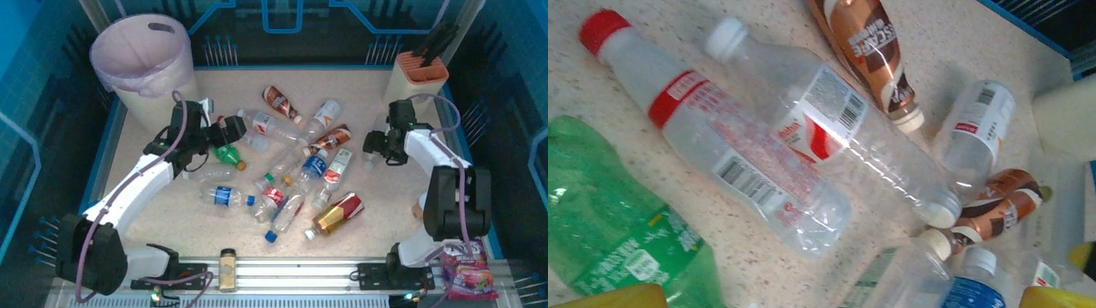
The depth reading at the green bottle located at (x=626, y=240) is 16.9 centimeters.
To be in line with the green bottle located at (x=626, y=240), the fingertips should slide 10.3 centimeters to the left.
